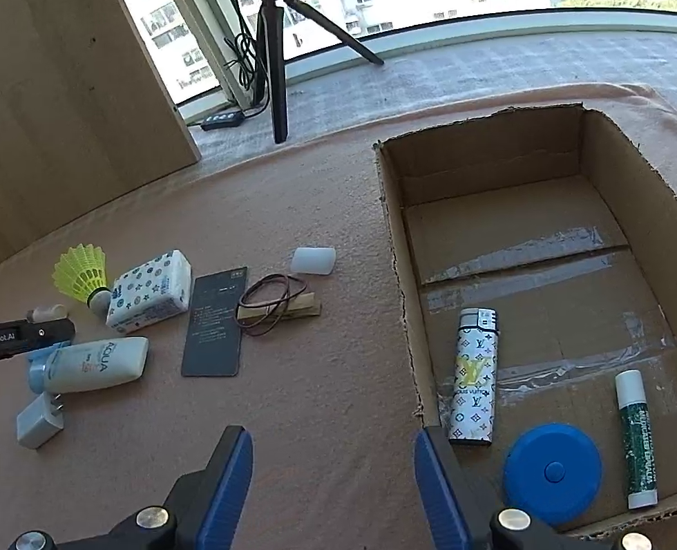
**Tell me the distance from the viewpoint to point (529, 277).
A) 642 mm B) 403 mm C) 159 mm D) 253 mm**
D

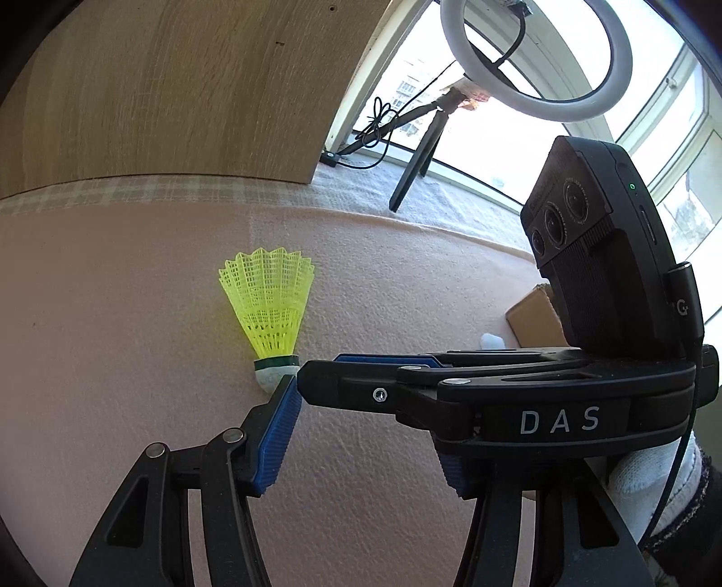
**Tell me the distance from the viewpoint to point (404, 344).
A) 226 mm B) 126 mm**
A

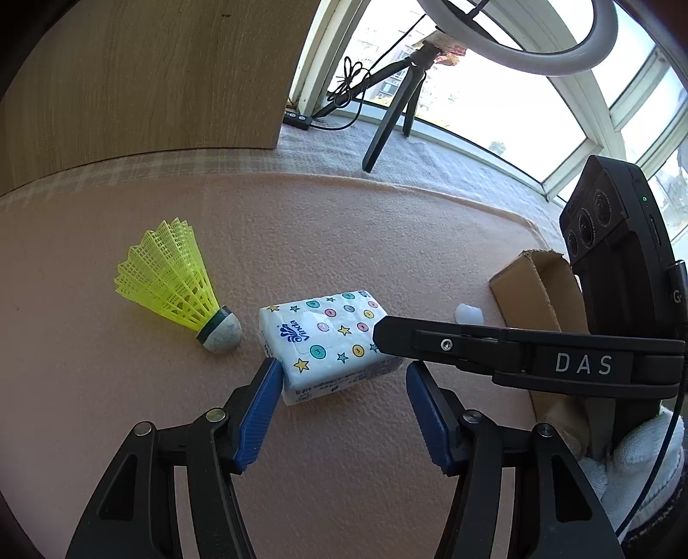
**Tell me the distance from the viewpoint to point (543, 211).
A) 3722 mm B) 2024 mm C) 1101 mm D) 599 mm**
D

